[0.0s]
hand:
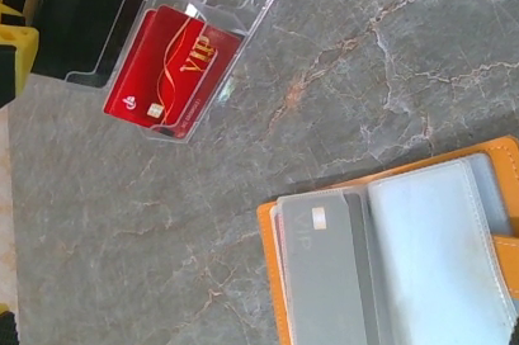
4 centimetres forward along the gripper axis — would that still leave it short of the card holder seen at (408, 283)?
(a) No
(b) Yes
(b)
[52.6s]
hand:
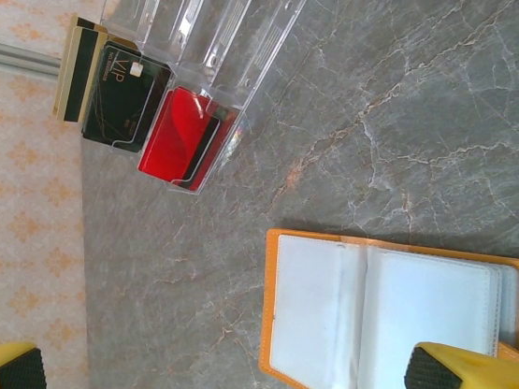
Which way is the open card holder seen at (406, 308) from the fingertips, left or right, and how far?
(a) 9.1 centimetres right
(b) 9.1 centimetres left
(a)
